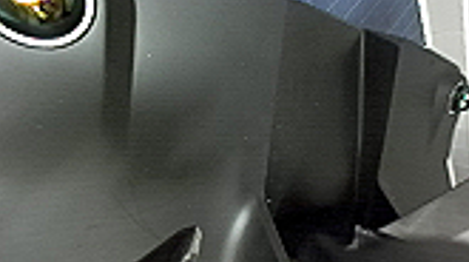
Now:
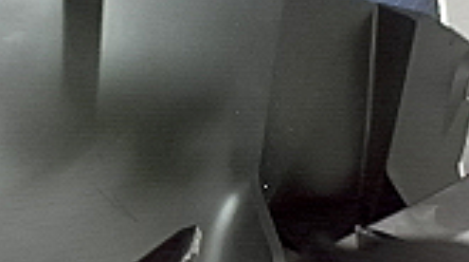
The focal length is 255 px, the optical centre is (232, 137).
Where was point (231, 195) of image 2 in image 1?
[240, 211]
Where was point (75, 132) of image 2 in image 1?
[109, 163]
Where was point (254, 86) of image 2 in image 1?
[259, 114]
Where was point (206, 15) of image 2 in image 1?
[217, 56]
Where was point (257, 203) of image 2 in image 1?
[264, 218]
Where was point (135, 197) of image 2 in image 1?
[158, 217]
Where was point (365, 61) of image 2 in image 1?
[355, 82]
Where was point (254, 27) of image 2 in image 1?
[258, 63]
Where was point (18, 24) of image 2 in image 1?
[67, 76]
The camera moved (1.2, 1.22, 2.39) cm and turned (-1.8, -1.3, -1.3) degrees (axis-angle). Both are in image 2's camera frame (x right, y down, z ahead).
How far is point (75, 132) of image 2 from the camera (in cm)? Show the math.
In image 1: (109, 163)
Lens distortion: small
Corrected for the turn = (109, 163) rotated by (1.8, 1.3, 1.3) degrees = (116, 152)
Parallax in x = 116 − 75 = 41 px
Pixels from centre = 116 − 232 = -116 px
Depth = (focal length × move right − pixels from centre × move ahead) / parallax = (255 × 1.2 − (-116) × 2.39) / 41 = (306 − (-277.24)) / 41 = 583.24 / 41 = 14.2 cm
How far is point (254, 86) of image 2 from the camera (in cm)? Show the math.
In image 1: (259, 114)
Lens distortion: small
Corrected for the turn = (259, 114) rotated by (1.8, 1.3, 1.3) degrees = (266, 107)
Parallax in y = 107 − 86 = 21 px
Pixels from centre = 107 − 137 = -30 px
Depth = (focal length × move down − pixels from centre × move ahead) / parallax = (255 × 1.22 − (-30) × 2.39) / 21 = (311.1 − (-71.7)) / 21 = 382.8 / 21 = 18.2 cm
